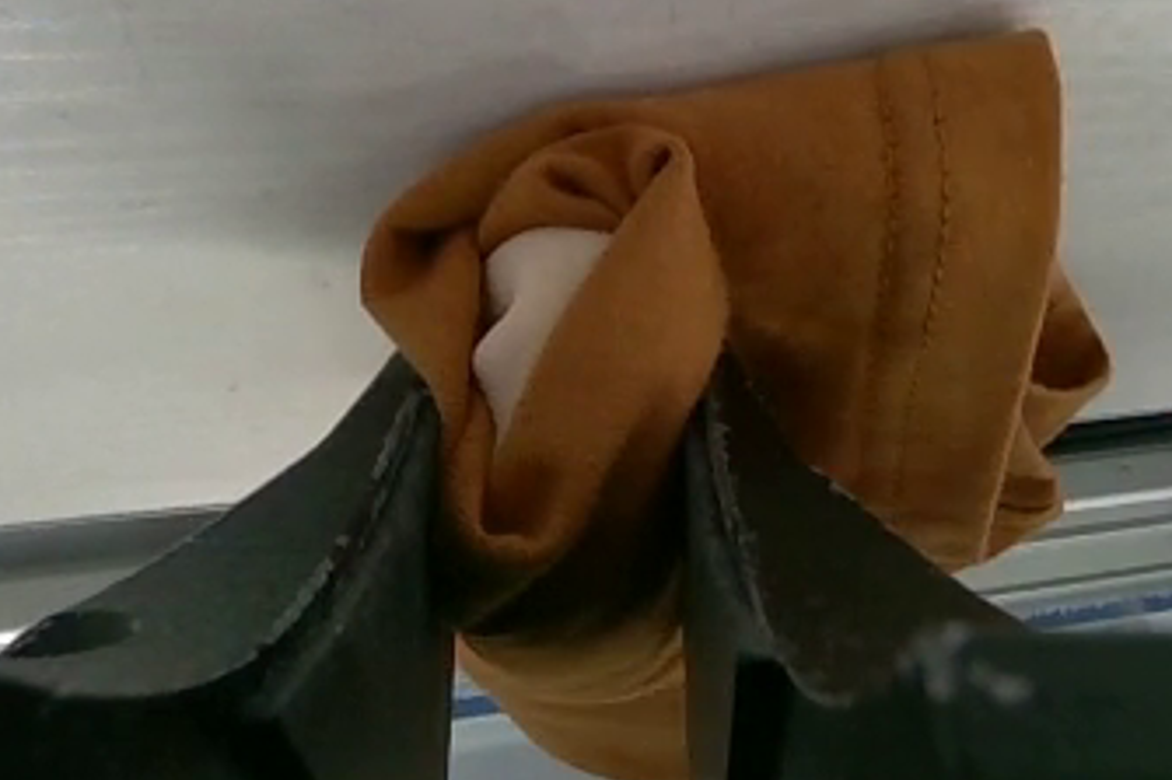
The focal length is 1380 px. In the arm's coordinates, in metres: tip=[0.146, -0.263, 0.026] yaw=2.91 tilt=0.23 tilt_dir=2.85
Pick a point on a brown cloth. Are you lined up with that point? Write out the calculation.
Brown cloth: at (844, 222)
Spot straight below the gripper: (586, 359)
Gap right in the picture ≈ 0.027 m
Gap up in the picture ≈ 0.017 m
Picture right, in the arm's axes = (cos(yaw), sin(yaw)) = (cos(2.91), sin(2.91)) = (-0.973, 0.230)
Picture up, in the arm's axes = (-sin(yaw), cos(yaw)) = (-0.230, -0.973)
Move = gap right × picture right + gap up × picture up = 0.027 × (-0.973, 0.230) + 0.017 × (-0.230, -0.973) = (-0.030, -0.010) m
Goal = tip + move = (0.146, -0.263) + (-0.030, -0.010) = (0.116, -0.273) m
Distance to move = √((-0.030)² + (-0.010)²) = 0.032 m
Lined up (within 0.02 m)? 0.032 ≥ 0.02, so no
